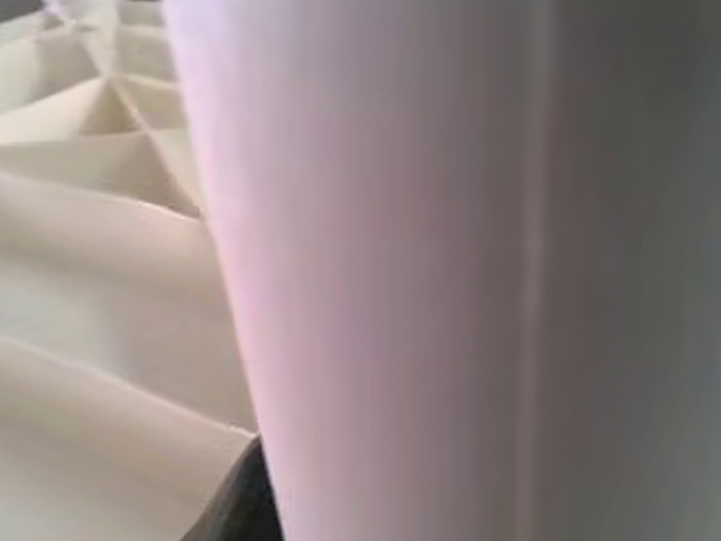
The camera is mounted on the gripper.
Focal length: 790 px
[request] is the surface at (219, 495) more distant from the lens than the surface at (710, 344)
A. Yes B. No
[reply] A. Yes
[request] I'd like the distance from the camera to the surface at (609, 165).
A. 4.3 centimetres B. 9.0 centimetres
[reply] A. 4.3 centimetres
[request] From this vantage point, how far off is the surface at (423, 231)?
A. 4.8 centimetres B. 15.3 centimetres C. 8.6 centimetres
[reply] A. 4.8 centimetres
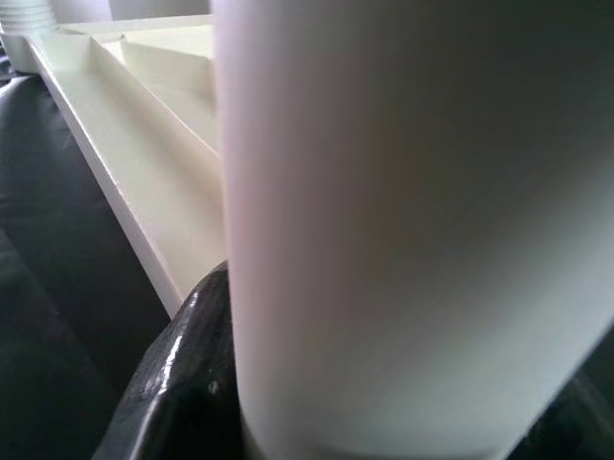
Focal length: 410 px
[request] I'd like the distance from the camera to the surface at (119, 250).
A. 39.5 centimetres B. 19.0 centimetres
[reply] B. 19.0 centimetres
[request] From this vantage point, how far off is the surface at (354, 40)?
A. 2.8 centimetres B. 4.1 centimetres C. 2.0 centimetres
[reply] B. 4.1 centimetres
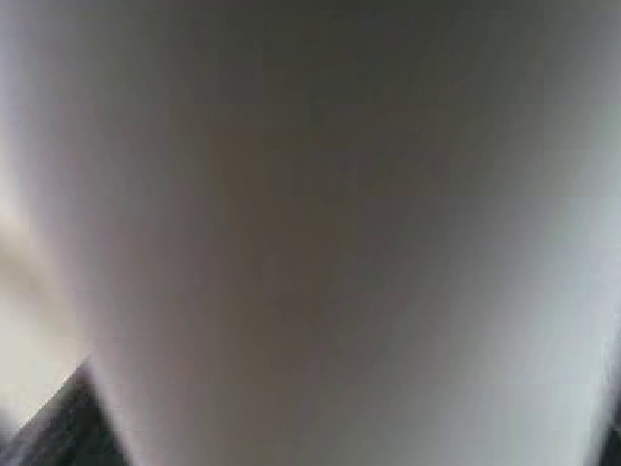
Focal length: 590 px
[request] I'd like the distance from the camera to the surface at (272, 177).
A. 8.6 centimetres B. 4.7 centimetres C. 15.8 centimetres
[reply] B. 4.7 centimetres
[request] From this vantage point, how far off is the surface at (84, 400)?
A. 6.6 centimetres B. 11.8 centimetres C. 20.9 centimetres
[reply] A. 6.6 centimetres
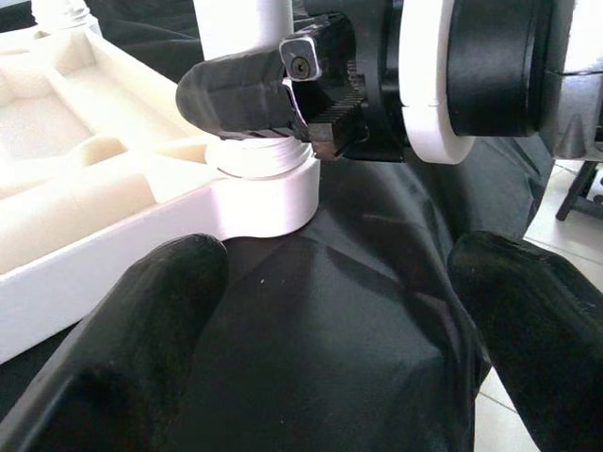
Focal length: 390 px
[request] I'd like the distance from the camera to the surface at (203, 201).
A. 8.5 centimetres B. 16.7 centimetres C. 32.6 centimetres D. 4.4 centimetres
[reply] B. 16.7 centimetres
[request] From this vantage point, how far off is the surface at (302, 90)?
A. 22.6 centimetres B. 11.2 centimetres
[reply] B. 11.2 centimetres
